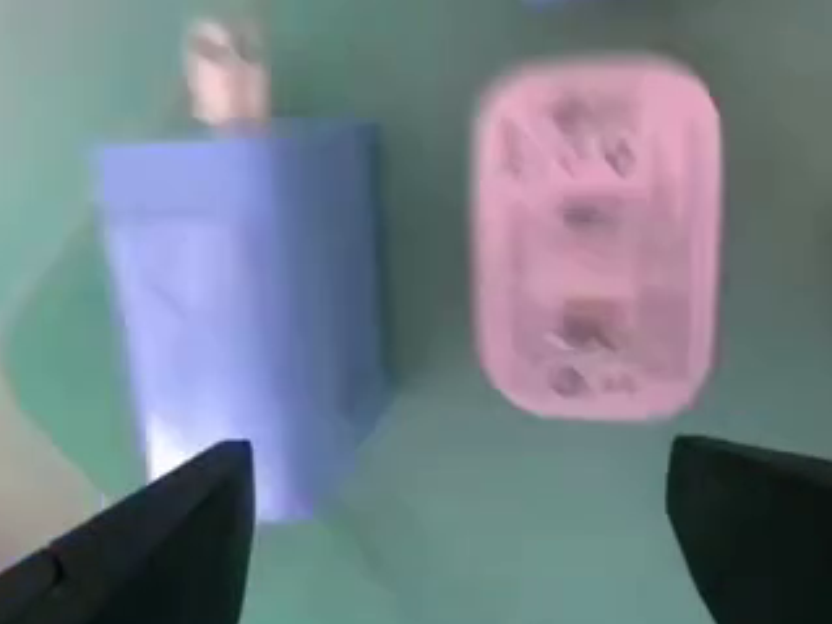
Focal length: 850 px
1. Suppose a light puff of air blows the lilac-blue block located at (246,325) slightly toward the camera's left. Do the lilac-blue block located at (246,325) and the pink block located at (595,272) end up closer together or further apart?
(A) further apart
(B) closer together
A
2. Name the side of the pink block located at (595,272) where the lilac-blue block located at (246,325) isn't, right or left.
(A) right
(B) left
A
